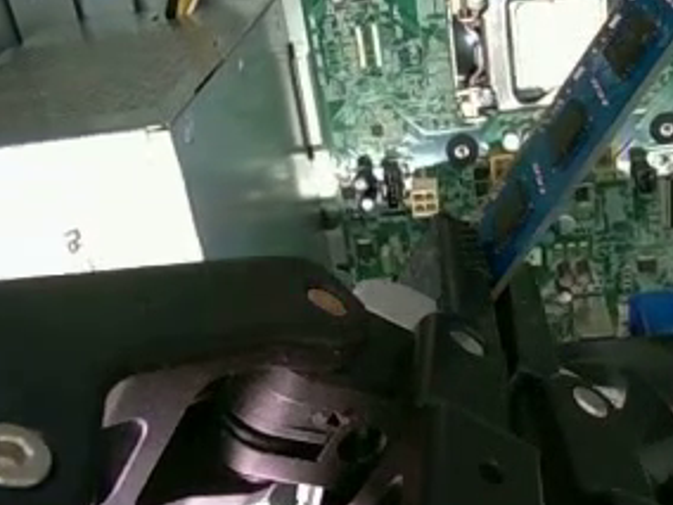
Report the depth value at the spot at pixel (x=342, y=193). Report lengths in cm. 36.5
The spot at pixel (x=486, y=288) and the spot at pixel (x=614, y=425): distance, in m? 0.035
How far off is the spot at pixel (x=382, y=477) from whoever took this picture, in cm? 10.4
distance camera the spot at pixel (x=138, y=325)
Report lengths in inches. 3.8
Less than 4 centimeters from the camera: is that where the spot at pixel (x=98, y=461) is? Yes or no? no
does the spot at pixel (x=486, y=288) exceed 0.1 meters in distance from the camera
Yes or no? yes
